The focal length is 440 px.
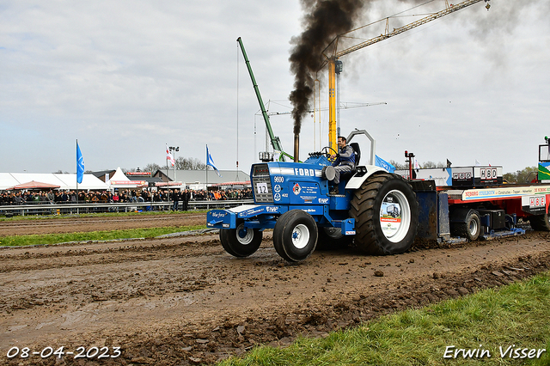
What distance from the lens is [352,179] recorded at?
29.3 feet

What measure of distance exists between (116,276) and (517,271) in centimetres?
642

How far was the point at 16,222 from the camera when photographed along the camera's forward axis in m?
21.3

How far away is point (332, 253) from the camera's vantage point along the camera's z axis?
940cm

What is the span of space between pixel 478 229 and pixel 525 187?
2.47 metres

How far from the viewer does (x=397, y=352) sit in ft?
12.2

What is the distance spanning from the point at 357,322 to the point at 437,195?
632cm

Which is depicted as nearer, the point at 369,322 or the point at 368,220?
the point at 369,322

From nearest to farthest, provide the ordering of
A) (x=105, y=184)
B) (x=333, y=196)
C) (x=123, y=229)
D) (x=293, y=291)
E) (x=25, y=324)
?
1. (x=25, y=324)
2. (x=293, y=291)
3. (x=333, y=196)
4. (x=123, y=229)
5. (x=105, y=184)

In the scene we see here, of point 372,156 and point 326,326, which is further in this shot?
point 372,156

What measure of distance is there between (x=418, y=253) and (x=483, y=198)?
10.3ft

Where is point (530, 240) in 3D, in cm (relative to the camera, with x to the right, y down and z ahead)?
(642, 146, 1113)

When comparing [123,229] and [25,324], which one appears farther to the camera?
[123,229]

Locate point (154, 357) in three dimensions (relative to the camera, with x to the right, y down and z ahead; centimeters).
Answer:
(-102, 147, 373)

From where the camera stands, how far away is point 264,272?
24.0 feet

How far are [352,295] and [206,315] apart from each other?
6.37 feet

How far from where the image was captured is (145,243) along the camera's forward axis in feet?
40.3

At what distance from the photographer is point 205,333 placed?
431 centimetres

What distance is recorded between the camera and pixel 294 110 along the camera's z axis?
627 inches

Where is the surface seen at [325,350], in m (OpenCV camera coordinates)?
(0.43, 1.43, 3.80)

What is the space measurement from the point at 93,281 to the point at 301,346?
4.19 metres

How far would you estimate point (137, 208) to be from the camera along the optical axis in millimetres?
29625

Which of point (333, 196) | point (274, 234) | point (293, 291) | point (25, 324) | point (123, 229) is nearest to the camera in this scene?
point (25, 324)
